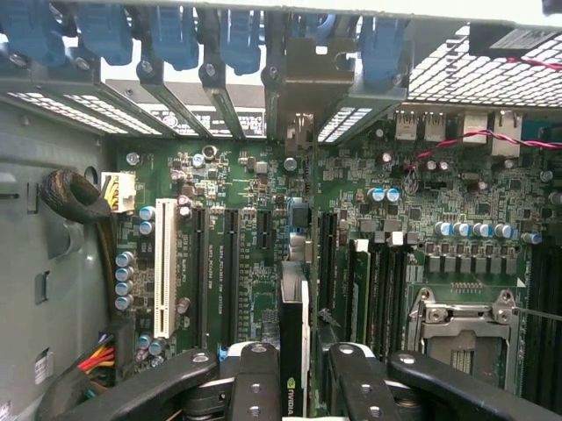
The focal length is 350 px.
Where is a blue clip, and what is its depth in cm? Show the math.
Pixel: (175, 34)
Opposite edges: (153, 38), (195, 38)
Size in pixels = 195 - 153 = 42 px
Actual size ≈ 1.2 cm
Distance = focal length · actual size / size in pixels = 350 · 1.2 / 42 = 10.0 cm
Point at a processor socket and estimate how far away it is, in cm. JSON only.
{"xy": [461, 330], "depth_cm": 22.6}
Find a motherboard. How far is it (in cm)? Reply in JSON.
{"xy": [439, 193], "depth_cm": 22.6}
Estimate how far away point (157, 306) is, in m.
0.212
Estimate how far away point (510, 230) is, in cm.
22.2
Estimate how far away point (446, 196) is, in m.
0.226
